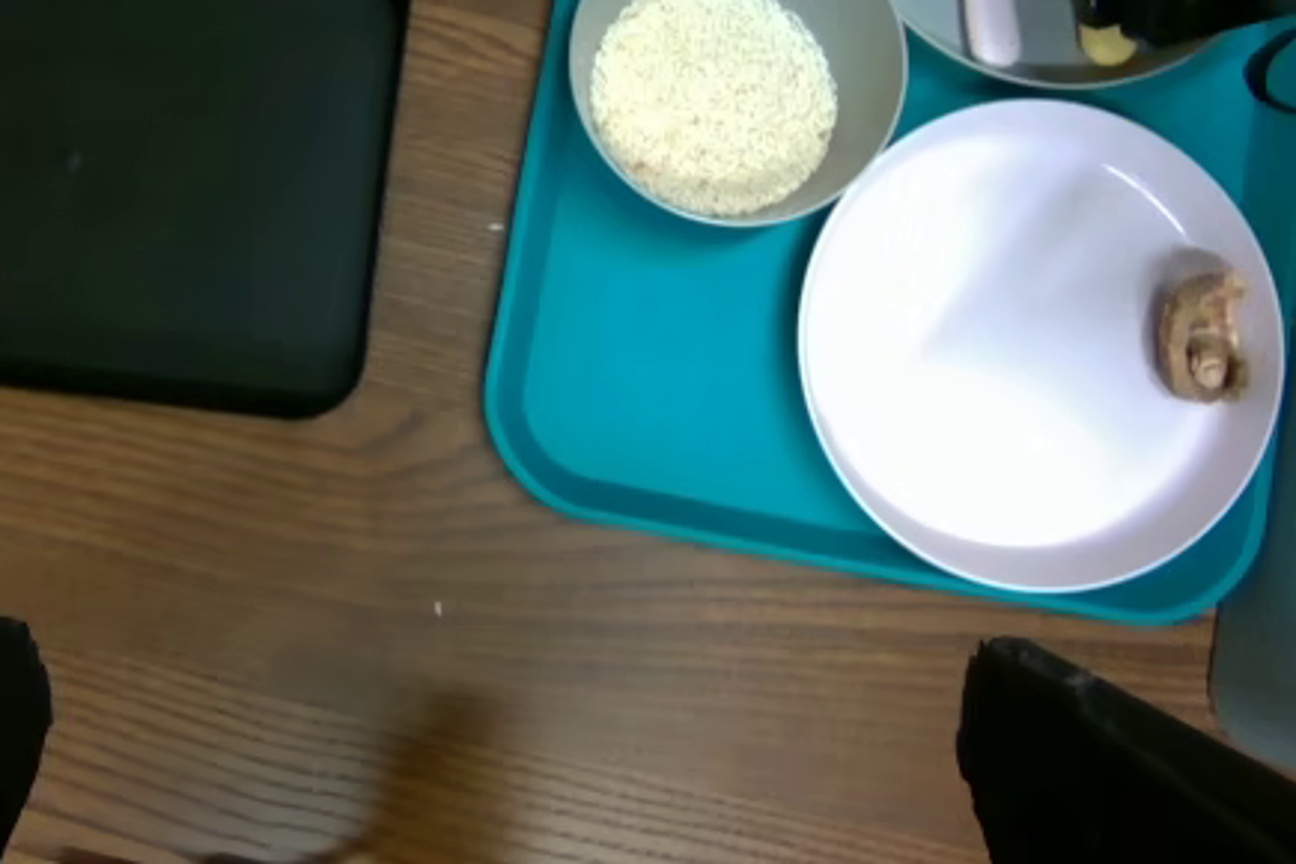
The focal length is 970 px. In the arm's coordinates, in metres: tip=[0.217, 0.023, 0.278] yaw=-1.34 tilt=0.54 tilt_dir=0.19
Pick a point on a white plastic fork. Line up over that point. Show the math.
White plastic fork: at (990, 13)
Where the gripper would land: (485, 475)
Error right in the picture ≈ 0.201 m
Error up in the picture ≈ 0.187 m
Picture right, in the arm's axes = (cos(yaw), sin(yaw)) = (cos(-1.34), sin(-1.34)) = (0.229, -0.973)
Picture up, in the arm's axes = (-sin(yaw), cos(yaw)) = (0.973, 0.229)
Move = error right × picture right + error up × picture up = 0.201 × (0.229, -0.973) + 0.187 × (0.973, 0.229) = (0.228, -0.153) m
New position = tip + move = (0.217, 0.023) + (0.228, -0.153) = (0.445, -0.130) m
Distance to move = √(0.228² + (-0.153)²) = 0.275 m
Lined up before the move (within 0.02 m)? 0.275 ≥ 0.02, so no
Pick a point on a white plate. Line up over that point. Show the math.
White plate: at (1017, 448)
Where the gripper would land: (485, 475)
Error right in the picture ≈ 0.208 m
Error up in the picture ≈ 0.013 m
Picture right, in the arm's axes = (cos(yaw), sin(yaw)) = (cos(-1.34), sin(-1.34)) = (0.229, -0.973)
Picture up, in the arm's axes = (-sin(yaw), cos(yaw)) = (0.973, 0.229)
Move = error right × picture right + error up × picture up = 0.208 × (0.229, -0.973) + 0.013 × (0.973, 0.229) = (0.060, -0.199) m
New position = tip + move = (0.217, 0.023) + (0.060, -0.199) = (0.277, -0.176) m
Distance to move = √(0.060² + (-0.199)²) = 0.208 m
Lined up before the move (within 0.02 m)? 0.208 ≥ 0.02, so no
